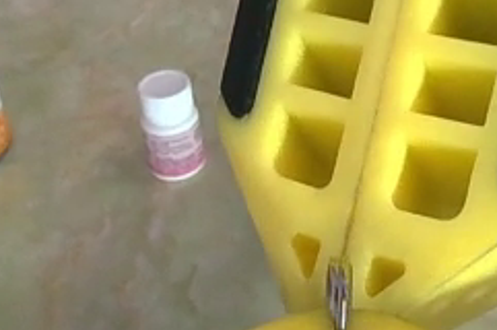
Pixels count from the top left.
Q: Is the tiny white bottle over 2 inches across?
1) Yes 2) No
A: 2)
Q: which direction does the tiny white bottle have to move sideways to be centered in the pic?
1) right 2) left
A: 1)
